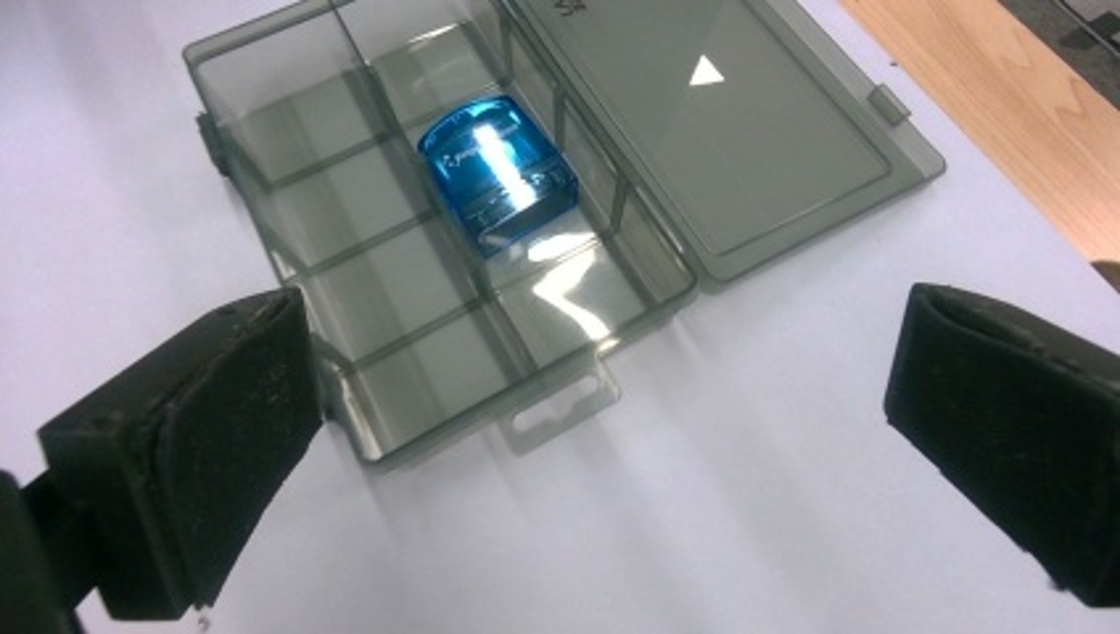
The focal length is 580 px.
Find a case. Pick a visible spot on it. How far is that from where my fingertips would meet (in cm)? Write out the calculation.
Where the fingertips would meet: at (604, 350), depth ≈ 11.2 cm
Case: at (733, 138), depth ≈ 26.8 cm
Forward = object depth - fingertip depth = 26.8 - 11.2 = 15.6 cm
Right of the fingertips ≈ 7.2 cm
Down from the fingertips ≈ -9.0 cm
Straight-line distance = √(forward² + right² + down²) = √(15.6² + 7.2² + (-9.0)²) = 19.4 cm
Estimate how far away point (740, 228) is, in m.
0.25
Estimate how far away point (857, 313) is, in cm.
24.3
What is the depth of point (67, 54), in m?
0.29
